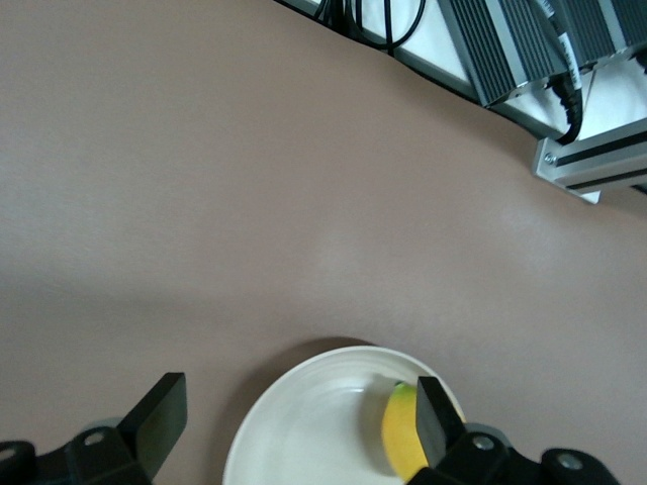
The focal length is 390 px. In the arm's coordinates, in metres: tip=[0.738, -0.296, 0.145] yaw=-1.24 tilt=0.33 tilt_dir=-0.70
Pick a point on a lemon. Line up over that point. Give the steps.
Lemon: pixel (403, 446)
Spot straight below the gripper: (260, 342)
Gap right in the picture ≈ 0.096 m
Gap up in the picture ≈ -0.074 m
Picture right, in the arm's axes = (cos(yaw), sin(yaw)) = (cos(-1.24), sin(-1.24)) = (0.325, -0.946)
Picture up, in the arm's axes = (-sin(yaw), cos(yaw)) = (0.946, 0.325)
Move = gap right × picture right + gap up × picture up = 0.096 × (0.325, -0.946) + (-0.074) × (0.946, 0.325) = (-0.039, -0.115) m
Target = tip + move = (0.738, -0.296) + (-0.039, -0.115) = (0.699, -0.411) m
Distance to move = √((-0.039)² + (-0.115)²) = 0.121 m
Lined up already (within 0.02 m)? 0.121 ≥ 0.02, so no
